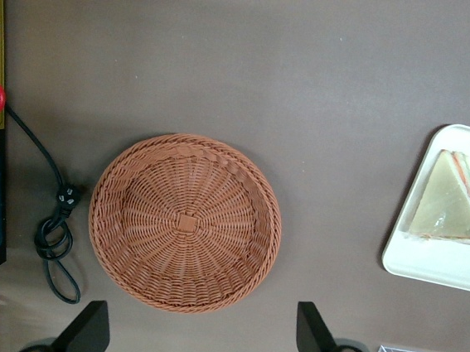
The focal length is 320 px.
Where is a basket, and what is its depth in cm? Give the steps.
Pixel: (186, 217)
Edges: (89, 223), (280, 223)
Size in pixels = 280 - 89 = 191 px
Actual size ~ 28.9 cm
Distance from the camera = focal length * actual size / size in pixels = 320 * 28.9 / 191 = 48.4 cm
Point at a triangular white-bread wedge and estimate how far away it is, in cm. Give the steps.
Pixel: (447, 214)
Edges: (447, 238), (452, 158)
Size in pixels = sqrt((452 - 447)**2 + (238 - 158)**2) = 80 px
Actual size ~ 13.0 cm
Distance from the camera = focal length * actual size / size in pixels = 320 * 13.0 / 80 = 52.0 cm
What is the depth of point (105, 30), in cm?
45.6
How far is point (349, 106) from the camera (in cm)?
48.9
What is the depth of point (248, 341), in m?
0.62
